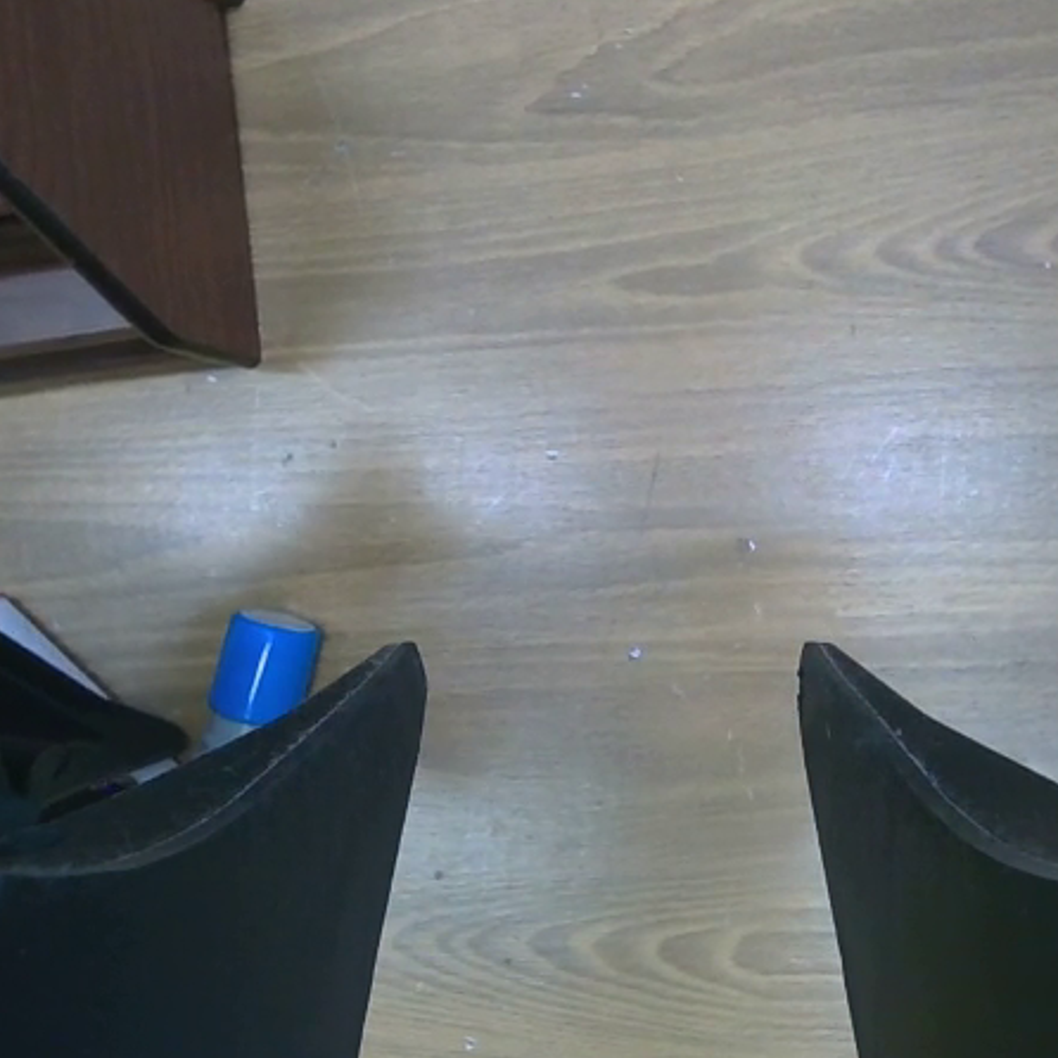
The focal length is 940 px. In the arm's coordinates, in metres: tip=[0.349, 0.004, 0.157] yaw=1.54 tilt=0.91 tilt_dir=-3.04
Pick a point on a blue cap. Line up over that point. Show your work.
Blue cap: pixel (271, 646)
Spot straight below the gripper: (699, 620)
Gap right in the picture: about -0.130 m
Gap up in the picture: about -0.007 m
Picture right, in the arm's axes = (cos(yaw), sin(yaw)) = (cos(1.54), sin(1.54)) = (0.031, 1.000)
Picture up, in the arm's axes = (-sin(yaw), cos(yaw)) = (-1.000, 0.031)
Move = gap right * picture right + gap up * picture up = -0.130 * (0.031, 1.000) + (-0.007) * (-1.000, 0.031) = (0.003, -0.130) m
Goal = tip + move = (0.349, 0.004) + (0.003, -0.130) = (0.352, -0.126) m
Distance to move = sqrt(0.003^2 + (-0.130)^2) = 0.130 m
Lined up already (within 0.02 m)? 0.130 >= 0.02, so no
